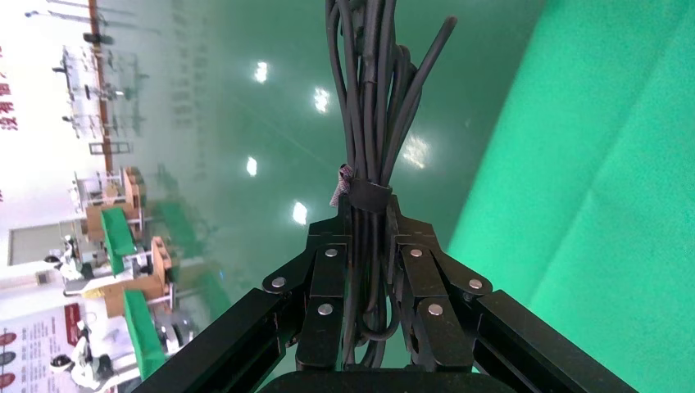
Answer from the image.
the surface at column 522, row 359 z distance from camera: 9.0 centimeters
the surface at column 374, row 289 depth value: 15.5 centimeters
Euclidean the surface at column 620, row 69–the surface at column 211, row 338: 38.5 centimeters
real distance the surface at column 216, row 74 to the surface at column 374, row 289: 95.6 centimeters
the surface at column 522, row 359 distance from the surface at column 550, row 375: 0.8 centimeters
sensor-to-surface at column 620, row 69 distance: 31.2 centimeters
extra depth of the surface at column 216, row 74 over the surface at column 550, row 375: 87.2 centimeters
